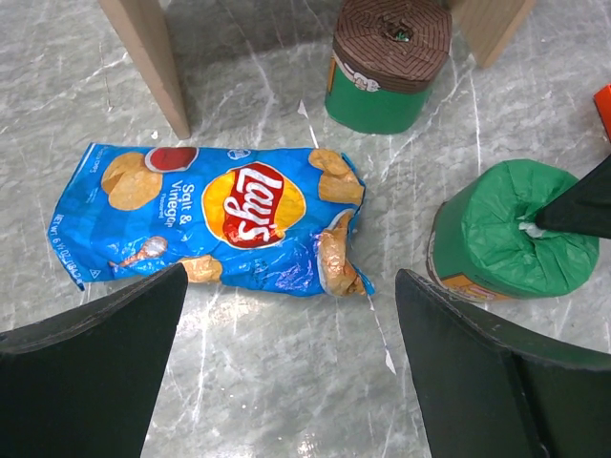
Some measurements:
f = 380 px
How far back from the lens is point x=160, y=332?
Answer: 12.4 cm
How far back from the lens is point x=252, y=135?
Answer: 43.8 cm
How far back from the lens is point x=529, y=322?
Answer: 38.2 cm
